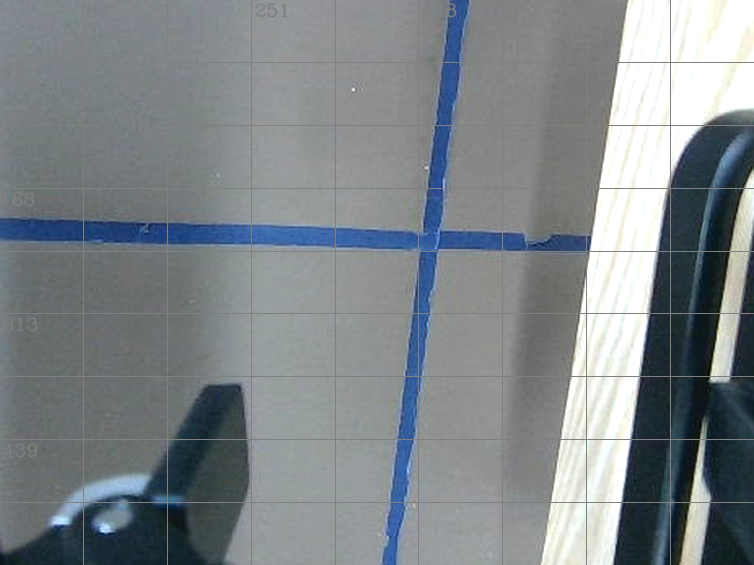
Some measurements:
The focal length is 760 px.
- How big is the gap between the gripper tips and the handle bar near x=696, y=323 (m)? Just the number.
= 0.049
